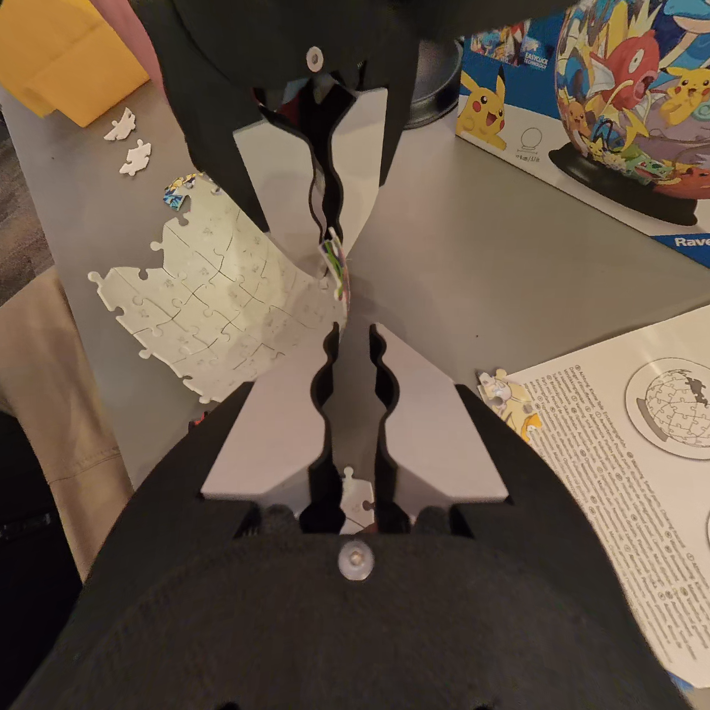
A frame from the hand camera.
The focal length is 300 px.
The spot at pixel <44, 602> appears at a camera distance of twenty centimetres.
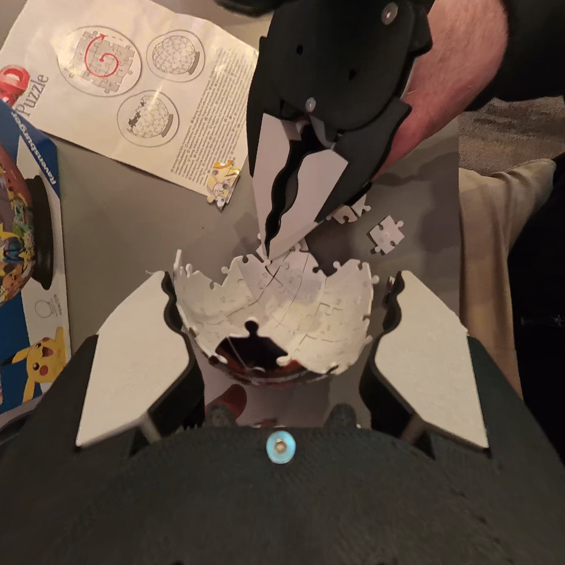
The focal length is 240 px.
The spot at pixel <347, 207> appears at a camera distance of twenty-three centimetres.
